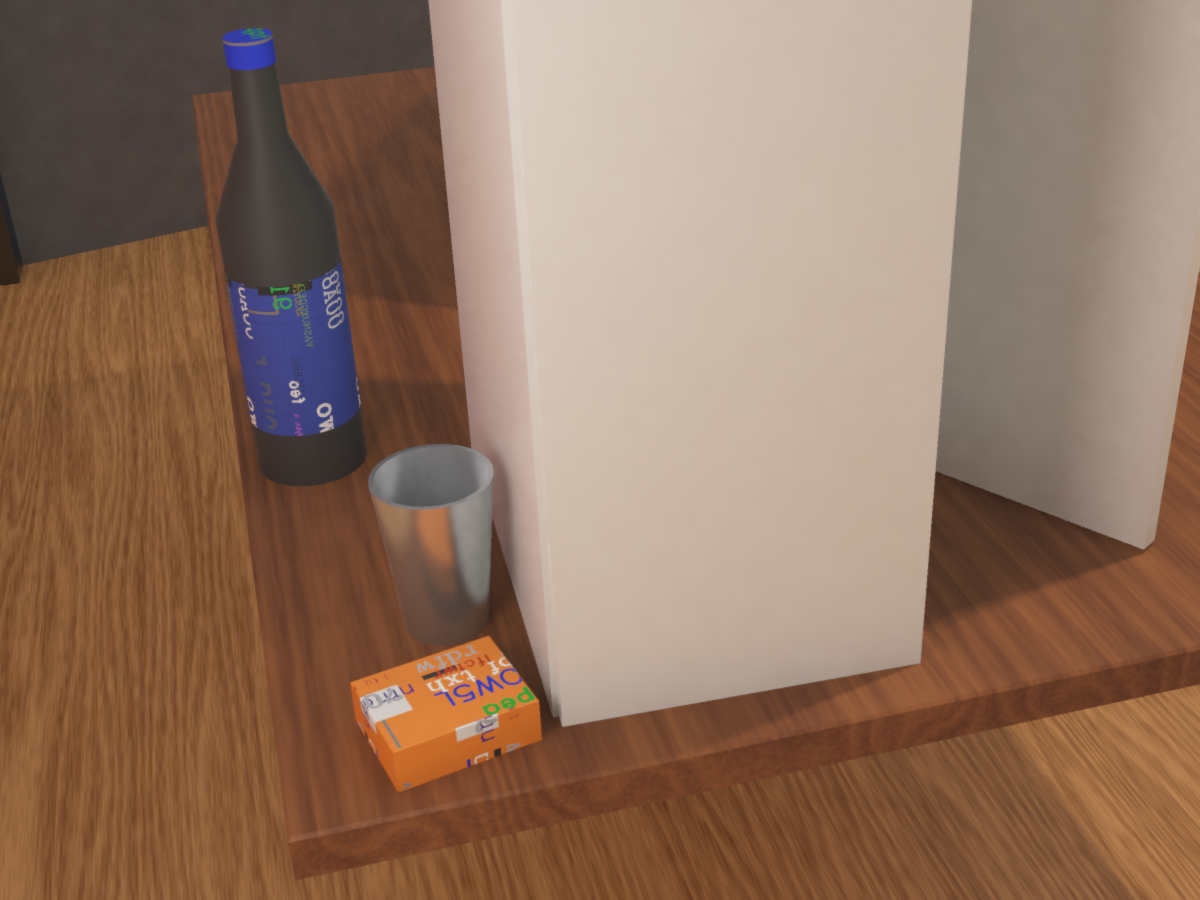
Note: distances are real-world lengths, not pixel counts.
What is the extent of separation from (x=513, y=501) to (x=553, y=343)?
18.0cm

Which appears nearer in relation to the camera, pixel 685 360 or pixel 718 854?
pixel 685 360

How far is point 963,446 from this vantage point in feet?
3.410

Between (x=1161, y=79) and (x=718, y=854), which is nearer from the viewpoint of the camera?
(x=1161, y=79)

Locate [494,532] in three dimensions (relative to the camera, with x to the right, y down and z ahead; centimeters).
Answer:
(-6.8, 5.4, 102.7)

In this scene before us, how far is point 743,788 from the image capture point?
68.83 inches

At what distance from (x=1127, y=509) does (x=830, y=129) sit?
1.247 feet

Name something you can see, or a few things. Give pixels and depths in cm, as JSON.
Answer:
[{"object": "cup", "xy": [437, 538], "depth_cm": 87.7}]

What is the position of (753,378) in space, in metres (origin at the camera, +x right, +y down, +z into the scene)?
(0.075, -0.035, 0.777)

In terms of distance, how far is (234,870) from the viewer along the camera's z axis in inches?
65.86

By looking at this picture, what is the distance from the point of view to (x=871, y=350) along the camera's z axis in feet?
2.571

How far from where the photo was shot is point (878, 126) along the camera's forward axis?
72.4 cm

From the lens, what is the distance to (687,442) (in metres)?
0.787

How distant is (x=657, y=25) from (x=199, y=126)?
1187mm

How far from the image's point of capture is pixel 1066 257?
0.930 m

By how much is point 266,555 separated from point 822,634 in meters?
0.368

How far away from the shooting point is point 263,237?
99.2 centimetres

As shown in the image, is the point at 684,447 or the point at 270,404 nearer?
the point at 684,447
